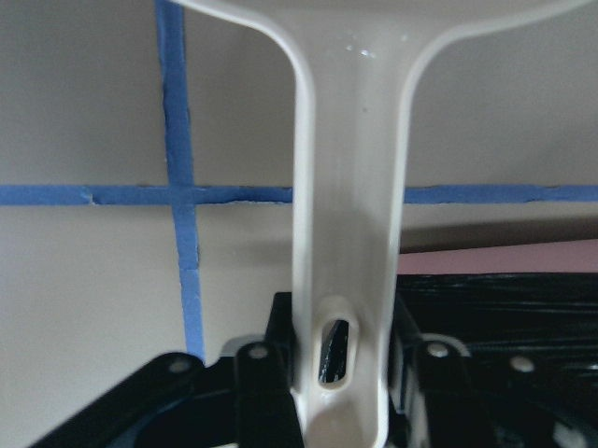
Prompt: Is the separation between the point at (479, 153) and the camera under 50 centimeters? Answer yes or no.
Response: yes

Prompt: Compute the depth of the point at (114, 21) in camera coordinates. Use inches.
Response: around 6 inches

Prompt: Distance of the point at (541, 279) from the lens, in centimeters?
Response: around 19 centimeters

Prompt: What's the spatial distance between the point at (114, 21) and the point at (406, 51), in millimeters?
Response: around 109 millimeters

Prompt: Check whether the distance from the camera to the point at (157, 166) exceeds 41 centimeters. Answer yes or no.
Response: no

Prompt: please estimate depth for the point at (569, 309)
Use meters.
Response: around 0.18 meters

